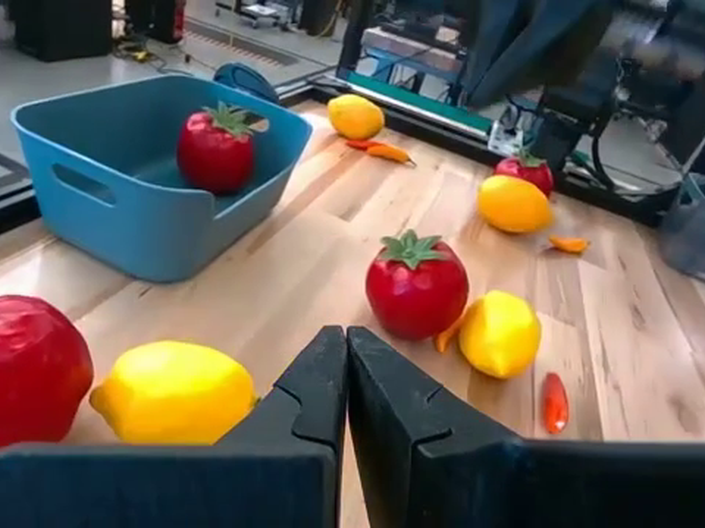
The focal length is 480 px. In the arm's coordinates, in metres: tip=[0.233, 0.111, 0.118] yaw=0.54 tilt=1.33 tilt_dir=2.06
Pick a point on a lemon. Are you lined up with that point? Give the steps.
Lemon: at (174, 396)
Spot straight below the gripper: below the picture
Gap right in the picture ≈ -0.048 m
Gap up in the picture ≈ 0.054 m
Picture right, in the arm's axes = (cos(yaw), sin(yaw)) = (cos(0.54), sin(0.54)) = (0.858, 0.514)
Picture up, in the arm's axes = (-sin(yaw), cos(yaw)) = (-0.514, 0.858)
Move = gap right × picture right + gap up × picture up = -0.048 × (0.858, 0.514) + 0.054 × (-0.514, 0.858) = (-0.069, 0.022) m
New position = tip + move = (0.233, 0.111) + (-0.069, 0.022) = (0.164, 0.133) m
Length of the move = √((-0.069)² + 0.022²) = 0.072 m
Lined up (within 0.02 m)? 0.072 ≥ 0.02, so no
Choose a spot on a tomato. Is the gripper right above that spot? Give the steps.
Tomato: at (417, 280)
Spot straight below the gripper: below the picture
Gap right in the picture ≈ 0.077 m
Gap up in the picture ≈ 0.160 m
Picture right, in the arm's axes = (cos(yaw), sin(yaw)) = (cos(0.54), sin(0.54)) = (0.858, 0.514)
Picture up, in the arm's axes = (-sin(yaw), cos(yaw)) = (-0.514, 0.858)
Move = gap right × picture right + gap up × picture up = 0.077 × (0.858, 0.514) + 0.160 × (-0.514, 0.858) = (-0.016, 0.177) m
New position = tip + move = (0.233, 0.111) + (-0.016, 0.177) = (0.217, 0.288) m
Length of the move = √((-0.016)² + 0.177²) = 0.178 m
Lined up (within 0.02 m)? 0.178 ≥ 0.02, so no
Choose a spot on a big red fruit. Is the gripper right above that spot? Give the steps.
Big red fruit: at (216, 141)
Spot straight below the gripper: below the picture
Gap right in the picture ≈ -0.070 m
Gap up in the picture ≈ 0.303 m
Picture right, in the arm's axes = (cos(yaw), sin(yaw)) = (cos(0.54), sin(0.54)) = (0.858, 0.514)
Picture up, in the arm's axes = (-sin(yaw), cos(yaw)) = (-0.514, 0.858)
Move = gap right × picture right + gap up × picture up = -0.070 × (0.858, 0.514) + 0.303 × (-0.514, 0.858) = (-0.216, 0.224) m
New position = tip + move = (0.233, 0.111) + (-0.216, 0.224) = (0.017, 0.335) m
Length of the move = √((-0.216)² + 0.224²) = 0.311 m
Lined up (within 0.02 m)? 0.311 ≥ 0.02, so no
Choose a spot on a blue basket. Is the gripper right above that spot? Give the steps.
Blue basket: at (121, 206)
Spot straight below the gripper: below the picture
Gap right in the picture ≈ -0.105 m
Gap up in the picture ≈ 0.168 m
Picture right, in the arm's axes = (cos(yaw), sin(yaw)) = (cos(0.54), sin(0.54)) = (0.858, 0.514)
Picture up, in the arm's axes = (-sin(yaw), cos(yaw)) = (-0.514, 0.858)
Move = gap right × picture right + gap up × picture up = -0.105 × (0.858, 0.514) + 0.168 × (-0.514, 0.858) = (-0.176, 0.090) m
New position = tip + move = (0.233, 0.111) + (-0.176, 0.090) = (0.057, 0.201) m
Length of the move = √((-0.176)² + 0.090²) = 0.198 m
Lined up (within 0.02 m)? 0.198 ≥ 0.02, so no
